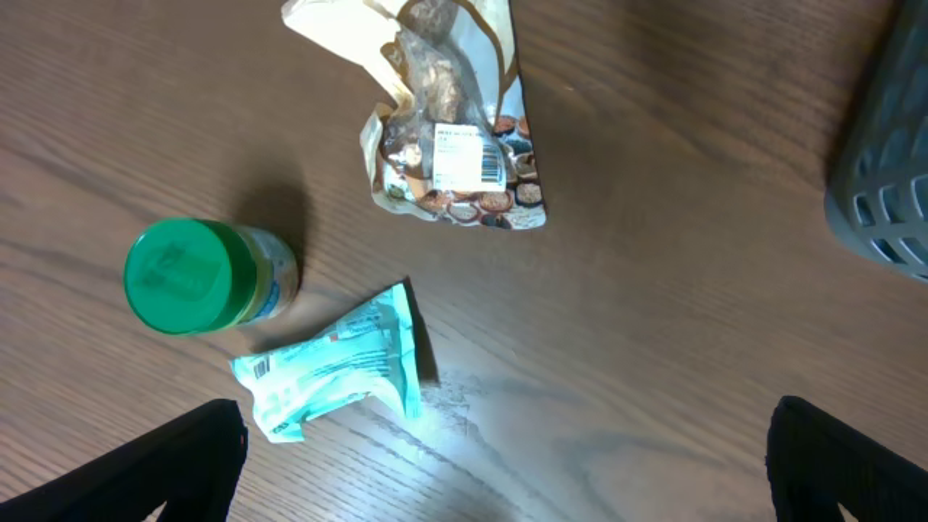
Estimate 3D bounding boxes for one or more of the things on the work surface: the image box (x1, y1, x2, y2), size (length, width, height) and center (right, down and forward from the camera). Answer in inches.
jar with green lid: [123, 219, 299, 335]; [2.6, 2.4, 3.4]; [-5.9, 0.4, 11.7] in
light blue plastic packet: [231, 283, 422, 442]; [4.8, 3.1, 1.8]; [-3.2, 3.0, 12.2] in

